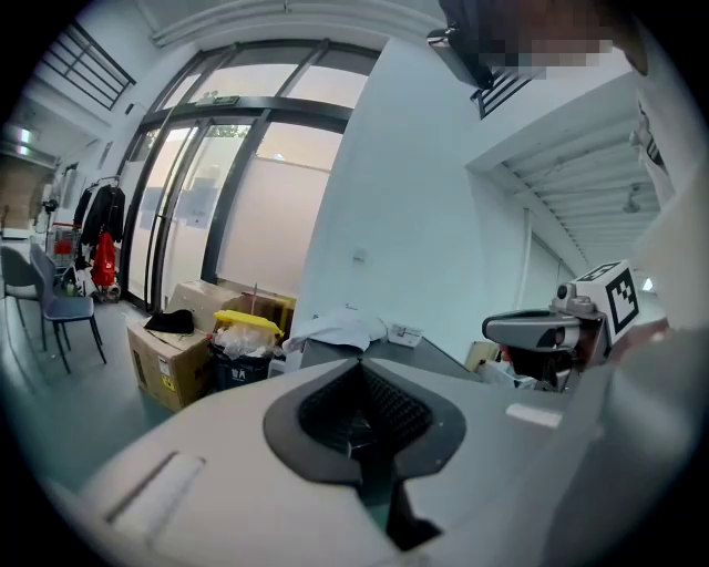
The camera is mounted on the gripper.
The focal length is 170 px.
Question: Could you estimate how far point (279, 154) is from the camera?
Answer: approx. 4.3 feet

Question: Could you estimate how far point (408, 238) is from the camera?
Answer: approx. 4.1 feet

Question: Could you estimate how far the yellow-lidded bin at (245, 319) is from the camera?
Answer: approx. 2.6 feet

